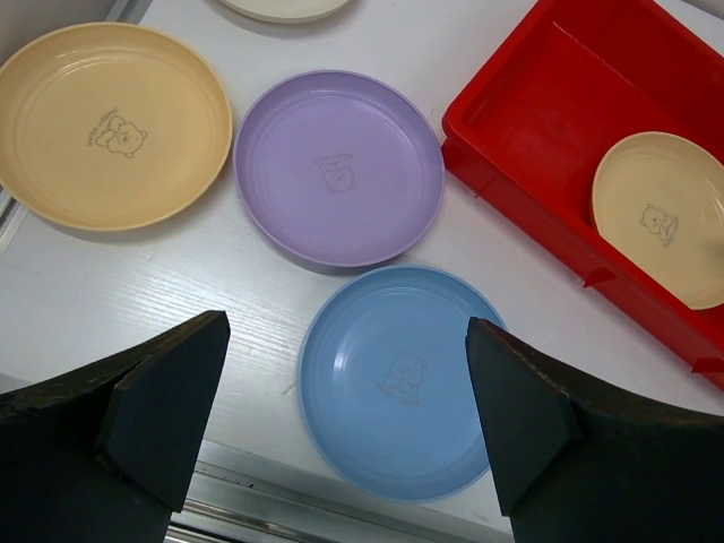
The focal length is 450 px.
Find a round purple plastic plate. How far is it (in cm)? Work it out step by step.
Position in the image: (341, 170)
Opposite edges: (243, 121), (434, 216)
Span in the image = √((434 − 243)² + (216 − 121)²) = 213 px
True span ≈ 20.0 cm
Depth = focal length × true span / span in the image = 450 × 20.0 / 213 = 42.3 cm
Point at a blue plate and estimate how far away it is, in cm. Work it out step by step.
Position in the image: (390, 412)
Opposite edges: (385, 497), (409, 266)
Span in the image = √((409 − 385)² + (497 − 266)²) = 232 px
True span ≈ 19.6 cm
Depth = focal length × true span / span in the image = 450 × 19.6 / 232 = 38.0 cm
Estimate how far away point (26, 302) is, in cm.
35.9
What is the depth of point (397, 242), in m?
0.427
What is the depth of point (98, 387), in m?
0.082
